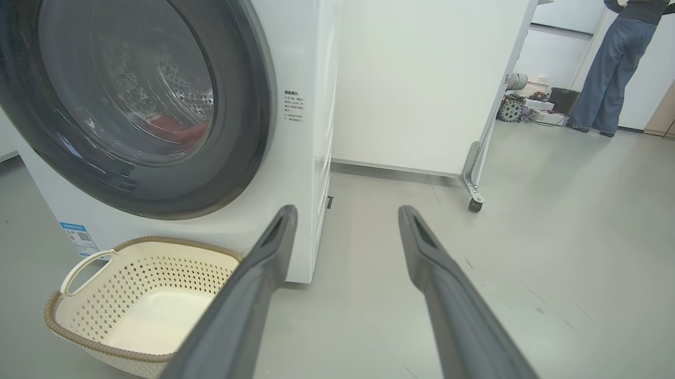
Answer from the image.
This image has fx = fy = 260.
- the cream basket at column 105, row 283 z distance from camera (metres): 0.465
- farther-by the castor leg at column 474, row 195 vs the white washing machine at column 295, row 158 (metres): 0.544
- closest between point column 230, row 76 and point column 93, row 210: point column 230, row 76
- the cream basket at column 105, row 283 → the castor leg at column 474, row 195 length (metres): 1.082
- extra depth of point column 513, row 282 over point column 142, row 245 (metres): 0.177
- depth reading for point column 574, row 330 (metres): 0.574
